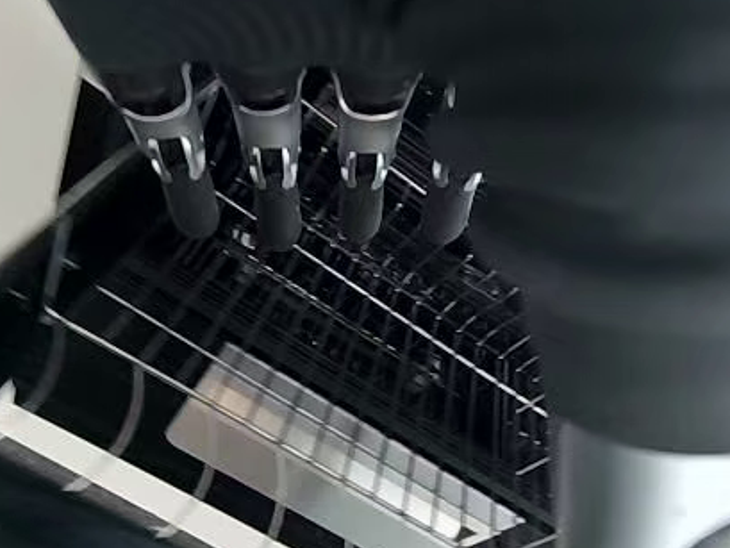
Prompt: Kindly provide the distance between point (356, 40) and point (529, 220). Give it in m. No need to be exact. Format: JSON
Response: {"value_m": 0.03}

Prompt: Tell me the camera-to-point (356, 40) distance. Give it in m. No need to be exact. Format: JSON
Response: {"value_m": 0.07}

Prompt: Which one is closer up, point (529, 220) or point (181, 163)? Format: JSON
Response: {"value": "point (529, 220)"}

